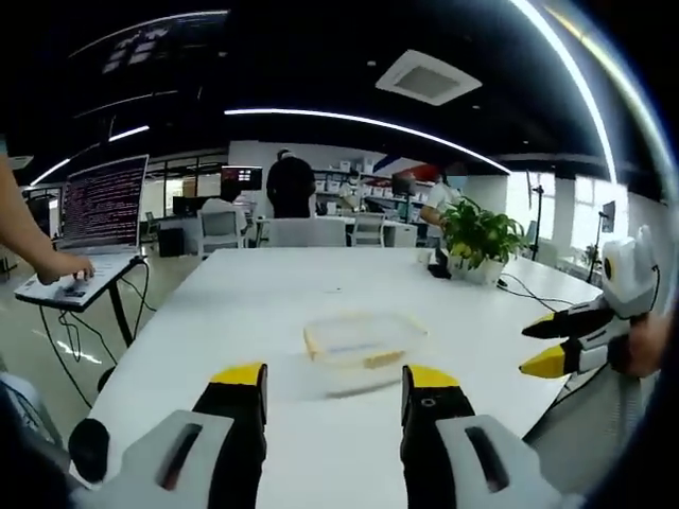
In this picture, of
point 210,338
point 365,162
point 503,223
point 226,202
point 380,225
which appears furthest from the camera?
point 365,162

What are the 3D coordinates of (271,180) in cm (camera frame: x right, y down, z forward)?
(-76.8, -96.9, 245.2)

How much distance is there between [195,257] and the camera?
371.9cm

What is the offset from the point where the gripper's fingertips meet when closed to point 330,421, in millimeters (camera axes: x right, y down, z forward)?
(-5, 150, 108)

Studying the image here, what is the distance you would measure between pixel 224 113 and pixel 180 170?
2.273 m

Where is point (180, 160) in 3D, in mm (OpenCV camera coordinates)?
(-4172, -2747, 4498)

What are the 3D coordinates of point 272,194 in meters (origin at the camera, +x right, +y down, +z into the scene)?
(-0.754, -0.804, 2.487)

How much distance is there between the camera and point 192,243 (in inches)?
147.85

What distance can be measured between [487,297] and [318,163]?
580.2cm

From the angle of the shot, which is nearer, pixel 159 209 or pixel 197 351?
pixel 197 351

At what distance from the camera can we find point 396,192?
14.698 feet

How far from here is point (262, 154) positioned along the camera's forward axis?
5260 mm

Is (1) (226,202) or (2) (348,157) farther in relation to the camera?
(2) (348,157)

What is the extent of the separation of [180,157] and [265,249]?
5.747m

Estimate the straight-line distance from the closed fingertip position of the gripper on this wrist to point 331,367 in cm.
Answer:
24.4

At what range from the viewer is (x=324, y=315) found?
0.508m

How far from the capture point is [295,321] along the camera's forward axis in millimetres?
474

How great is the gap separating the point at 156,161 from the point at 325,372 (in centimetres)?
673.1

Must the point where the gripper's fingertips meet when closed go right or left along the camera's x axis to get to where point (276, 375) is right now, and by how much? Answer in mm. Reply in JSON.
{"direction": "left", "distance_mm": 90}

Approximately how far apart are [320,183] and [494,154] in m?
4.869

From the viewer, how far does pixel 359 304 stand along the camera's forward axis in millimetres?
575

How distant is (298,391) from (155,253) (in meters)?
5.232

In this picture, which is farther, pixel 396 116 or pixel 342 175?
pixel 342 175

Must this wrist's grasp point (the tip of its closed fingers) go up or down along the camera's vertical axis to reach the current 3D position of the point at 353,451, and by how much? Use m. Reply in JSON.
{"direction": "down", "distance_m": 0.164}

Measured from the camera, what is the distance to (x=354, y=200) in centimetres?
478.7

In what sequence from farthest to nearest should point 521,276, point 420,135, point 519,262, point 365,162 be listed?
point 365,162
point 420,135
point 519,262
point 521,276

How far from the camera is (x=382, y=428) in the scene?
0.220 m
